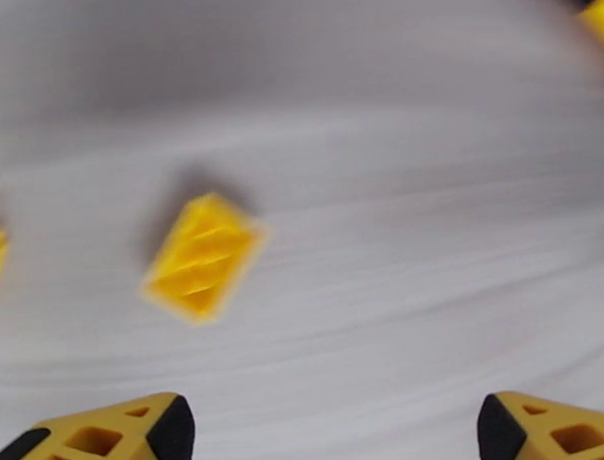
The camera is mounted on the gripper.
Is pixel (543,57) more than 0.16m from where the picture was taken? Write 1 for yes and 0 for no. 1
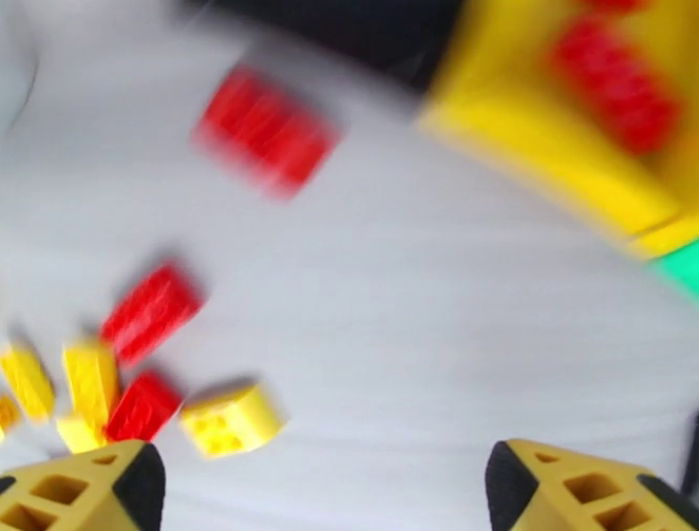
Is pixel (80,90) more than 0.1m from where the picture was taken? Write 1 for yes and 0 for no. 1
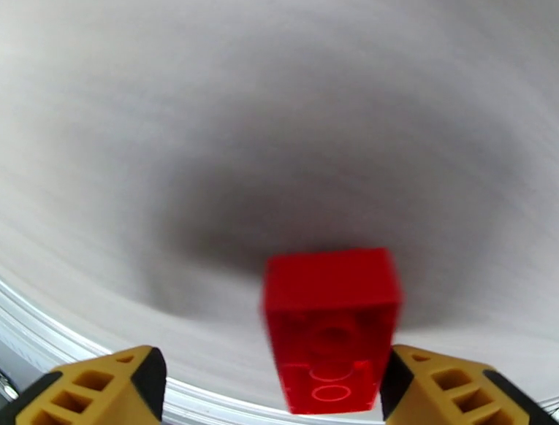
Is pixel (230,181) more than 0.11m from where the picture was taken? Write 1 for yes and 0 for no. 0
